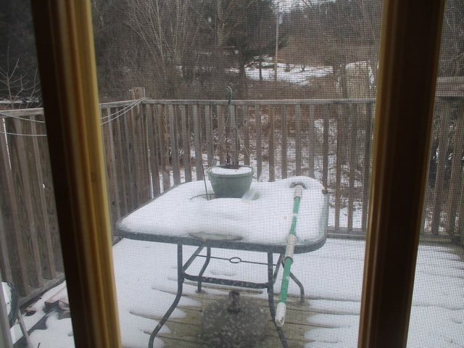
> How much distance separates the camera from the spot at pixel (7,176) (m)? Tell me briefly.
The z-distance from the camera to the spot at pixel (7,176) is 2.491 m.
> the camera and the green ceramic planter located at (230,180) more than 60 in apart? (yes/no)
yes
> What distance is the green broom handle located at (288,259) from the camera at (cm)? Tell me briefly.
The camera is separated from the green broom handle located at (288,259) by 217.6 cm.
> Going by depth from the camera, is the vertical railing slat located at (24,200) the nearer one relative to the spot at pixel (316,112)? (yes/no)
no
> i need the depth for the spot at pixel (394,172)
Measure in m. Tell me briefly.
From the lens, the spot at pixel (394,172) is about 1.813 m away.
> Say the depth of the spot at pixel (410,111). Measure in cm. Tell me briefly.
From the viewpoint of this photo, the spot at pixel (410,111) is 175.2 cm away.
